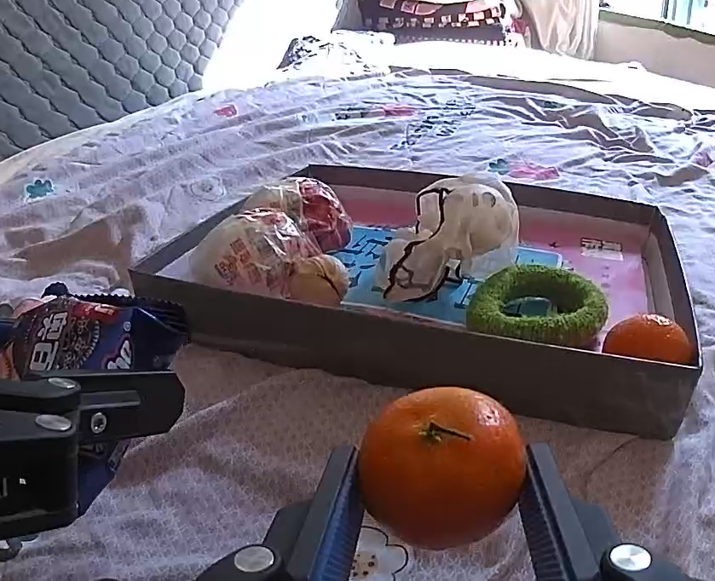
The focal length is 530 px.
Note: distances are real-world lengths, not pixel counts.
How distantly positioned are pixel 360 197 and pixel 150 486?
12.41 inches

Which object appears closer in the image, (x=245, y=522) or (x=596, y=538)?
(x=596, y=538)

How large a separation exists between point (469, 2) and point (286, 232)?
1.877m

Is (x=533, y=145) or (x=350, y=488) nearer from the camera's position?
(x=350, y=488)

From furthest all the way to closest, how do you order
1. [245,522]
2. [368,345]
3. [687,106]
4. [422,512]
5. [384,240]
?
1. [687,106]
2. [384,240]
3. [368,345]
4. [245,522]
5. [422,512]

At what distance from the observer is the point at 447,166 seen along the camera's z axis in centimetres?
53.6

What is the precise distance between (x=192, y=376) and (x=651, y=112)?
874 mm

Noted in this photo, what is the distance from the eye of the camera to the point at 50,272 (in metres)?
0.382

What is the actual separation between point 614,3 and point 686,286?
3.376 m

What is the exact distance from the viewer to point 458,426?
4.03 inches

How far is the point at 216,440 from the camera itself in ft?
0.704

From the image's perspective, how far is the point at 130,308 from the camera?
142 millimetres

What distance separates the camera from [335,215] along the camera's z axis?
0.357m

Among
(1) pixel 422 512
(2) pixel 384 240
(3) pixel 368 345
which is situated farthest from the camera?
(2) pixel 384 240

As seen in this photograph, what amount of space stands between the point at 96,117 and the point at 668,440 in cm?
98.3

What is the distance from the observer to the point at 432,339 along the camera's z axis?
220 millimetres

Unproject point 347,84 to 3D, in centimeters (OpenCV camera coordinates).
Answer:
(-2.8, -36.7, 88.8)

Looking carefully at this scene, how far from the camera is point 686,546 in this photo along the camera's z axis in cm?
13.8

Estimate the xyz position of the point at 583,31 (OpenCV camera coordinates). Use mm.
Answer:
(1100, -1361, 2278)

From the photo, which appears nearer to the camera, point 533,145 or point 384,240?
point 384,240

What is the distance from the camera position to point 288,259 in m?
0.287

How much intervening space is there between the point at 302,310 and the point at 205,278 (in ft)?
0.229

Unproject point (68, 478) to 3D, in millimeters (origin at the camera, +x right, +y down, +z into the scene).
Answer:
(-52, 31, 78)
